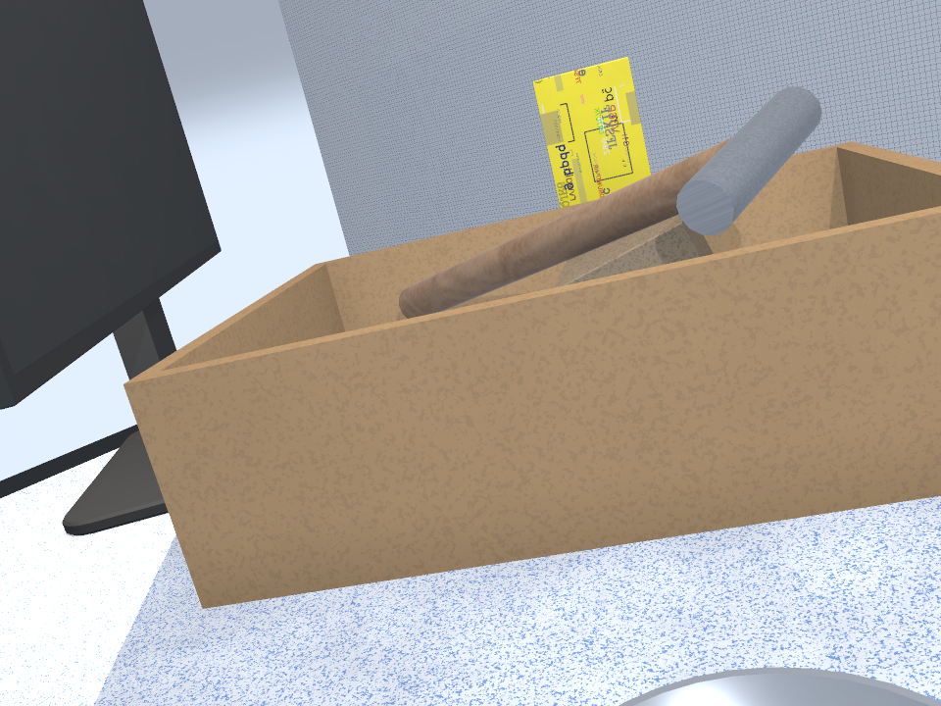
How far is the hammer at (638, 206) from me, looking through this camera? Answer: It's about 18.7 in away.
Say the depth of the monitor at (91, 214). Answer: The camera is 22.3 in from the monitor at (91, 214).
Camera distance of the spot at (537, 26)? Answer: I'd estimate 177.3 in.
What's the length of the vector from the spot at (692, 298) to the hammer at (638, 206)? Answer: roughly 4.3 in
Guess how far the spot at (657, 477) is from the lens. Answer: Roughly 15.9 in from the viewpoint.
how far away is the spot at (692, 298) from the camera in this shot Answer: It's roughly 15.0 in from the lens.
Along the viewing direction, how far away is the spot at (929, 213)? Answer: Close to 14.2 in.
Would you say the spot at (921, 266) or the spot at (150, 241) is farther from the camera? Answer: It's the spot at (150, 241).
